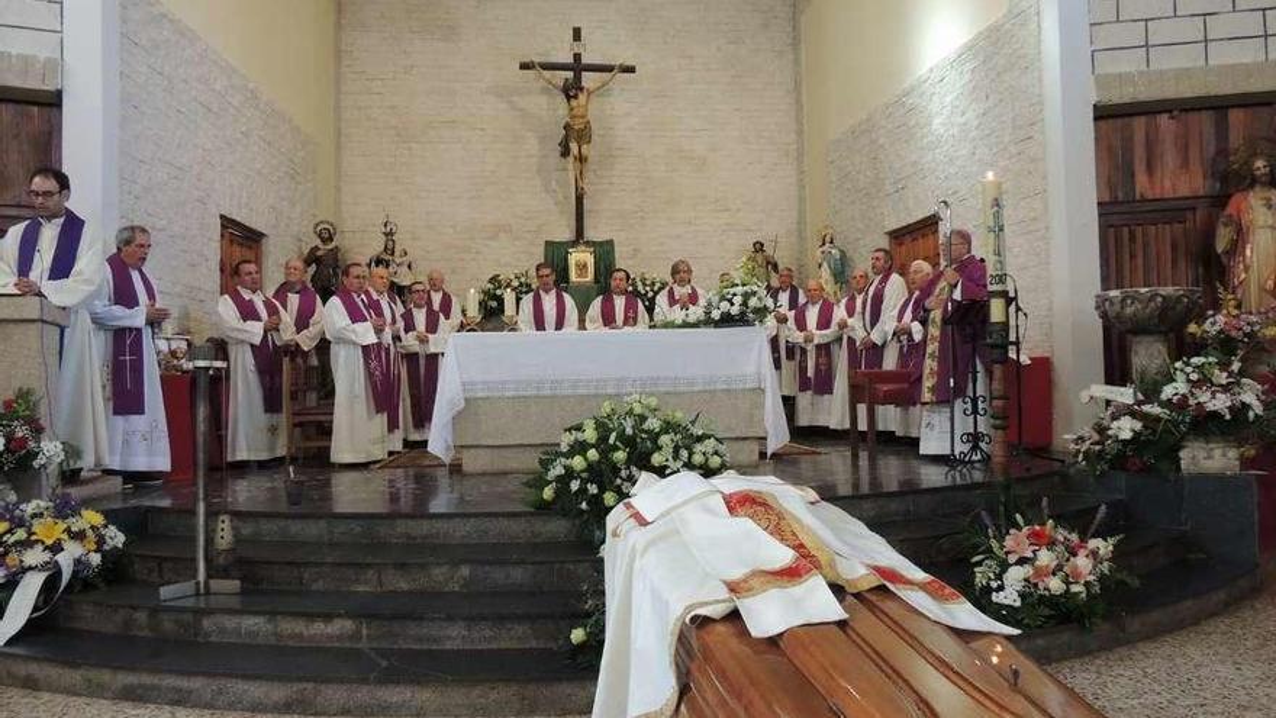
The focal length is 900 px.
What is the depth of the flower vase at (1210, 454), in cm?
516.4
